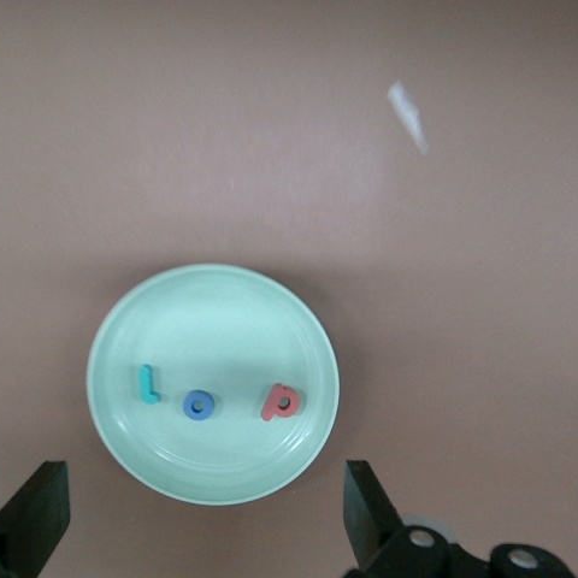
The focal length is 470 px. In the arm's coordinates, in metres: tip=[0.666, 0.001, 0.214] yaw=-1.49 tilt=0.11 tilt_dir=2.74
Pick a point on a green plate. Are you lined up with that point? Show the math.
Green plate: pixel (218, 330)
Where the gripper would land: (238, 320)
Error right in the image ≈ -0.017 m
Error up in the image ≈ -0.009 m
Image right, in the arm's axes = (cos(yaw), sin(yaw)) = (cos(-1.49), sin(-1.49)) = (0.081, -0.997)
Image up, in the arm's axes = (-sin(yaw), cos(yaw)) = (0.997, 0.081)
Move = error right × image right + error up × image up = -0.017 × (0.081, -0.997) + (-0.009) × (0.997, 0.081) = (-0.010, 0.016) m
Target = tip + move = (0.666, 0.001) + (-0.010, 0.016) = (0.656, 0.017) m
Distance to move = √((-0.010)² + 0.016²) = 0.019 m
Lined up (within 0.02 m)? 0.019 < 0.02, so yes
